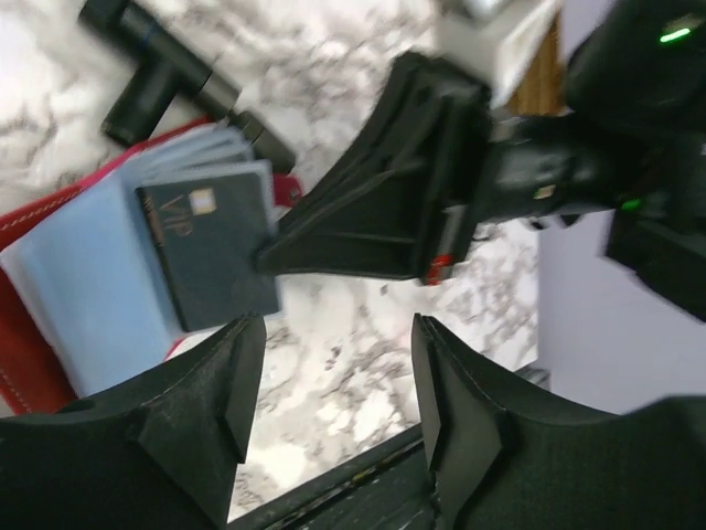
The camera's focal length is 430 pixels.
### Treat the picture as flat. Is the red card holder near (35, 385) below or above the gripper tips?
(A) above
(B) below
B

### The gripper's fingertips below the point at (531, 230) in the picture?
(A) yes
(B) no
A

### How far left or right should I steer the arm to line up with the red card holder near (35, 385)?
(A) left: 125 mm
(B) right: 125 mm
A

